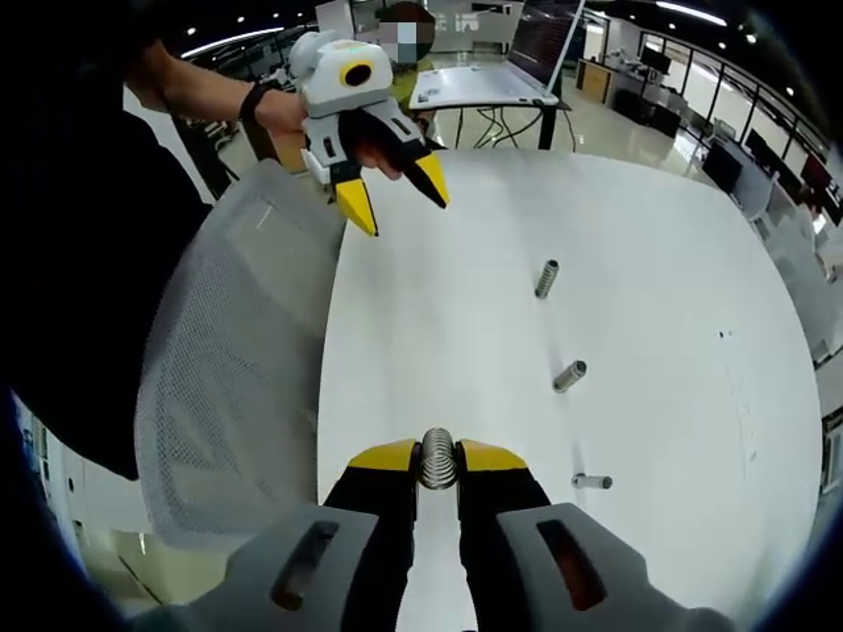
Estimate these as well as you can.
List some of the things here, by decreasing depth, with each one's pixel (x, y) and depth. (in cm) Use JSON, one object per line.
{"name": "metal cylinder", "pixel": [549, 271], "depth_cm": 27.5}
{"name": "gray mesh chair", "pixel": [225, 415], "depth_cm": 23.6}
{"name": "metal cylinder", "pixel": [577, 370], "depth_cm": 21.5}
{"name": "metal cylinder", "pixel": [580, 481], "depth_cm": 20.4}

